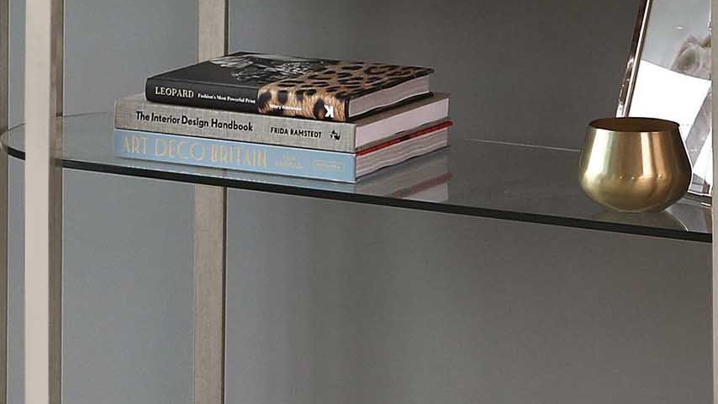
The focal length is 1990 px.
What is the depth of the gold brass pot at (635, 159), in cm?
193.3
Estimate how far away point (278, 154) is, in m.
2.102
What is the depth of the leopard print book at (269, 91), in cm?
212.5
